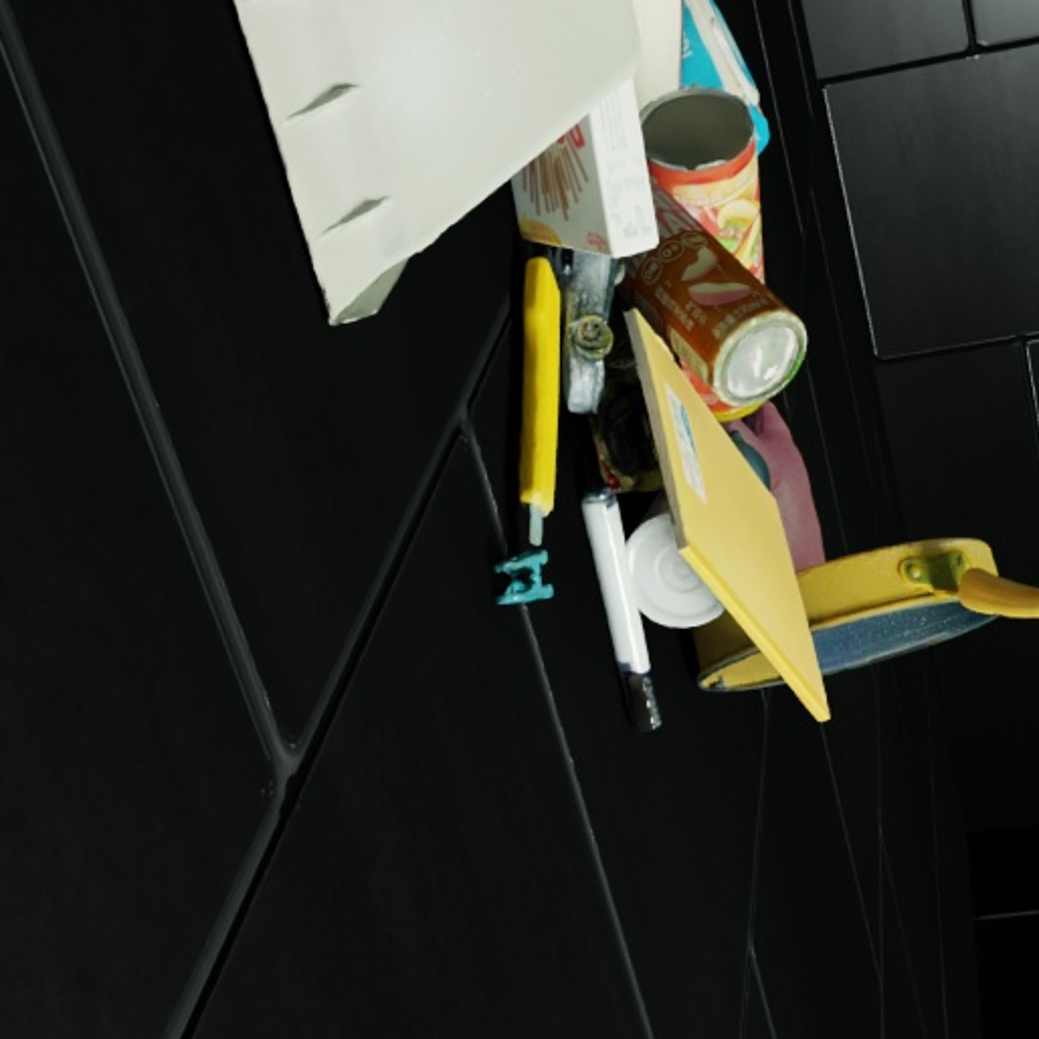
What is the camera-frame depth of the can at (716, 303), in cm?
97.2
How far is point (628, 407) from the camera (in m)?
0.977
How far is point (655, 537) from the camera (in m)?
1.042
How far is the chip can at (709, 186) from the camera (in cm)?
110.6
